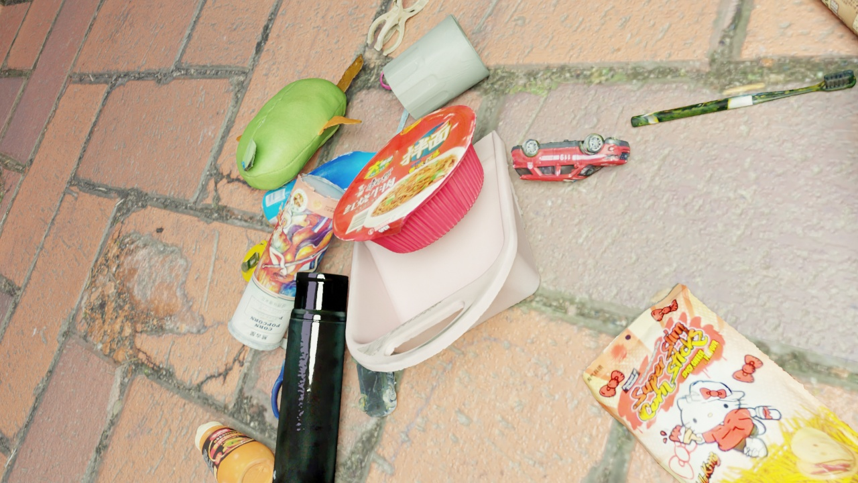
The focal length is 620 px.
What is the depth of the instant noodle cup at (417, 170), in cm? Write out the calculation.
Edge pixels: (341, 239), (472, 109)
Real size across the line of sight ≈ 19.5 cm
Apparent size = √((472 - 341)² + (239 - 109)²) = 185 px
Distance = focal length · real size / apparent size = 620 · 19.5 / 185 = 65.4 cm
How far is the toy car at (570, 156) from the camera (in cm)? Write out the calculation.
Edge pixels: (512, 163), (629, 153)
Real size across the line of sight ≈ 11.9 cm
Apparent size = √((629 - 512)² + (163 - 153)²) = 117 px
Distance = focal length · real size / apparent size = 620 · 11.9 / 117 = 63.1 cm
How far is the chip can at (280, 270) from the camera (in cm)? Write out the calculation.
Edge pixels: (327, 179), (249, 347)
Real size across the line of sight ≈ 22.6 cm
Apparent size = √((327 - 249)² + (347 - 179)²) = 185 px
Distance = focal length · real size / apparent size = 620 · 22.6 / 185 = 75.7 cm
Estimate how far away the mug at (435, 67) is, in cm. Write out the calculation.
Edge pixels: (394, 95), (471, 44)
Real size across the line of sight ≈ 11.3 cm
Apparent size = √((471 - 394)² + (95 - 44)²) = 92 px
Distance = focal length · real size / apparent size = 620 · 11.3 / 92 = 76.2 cm
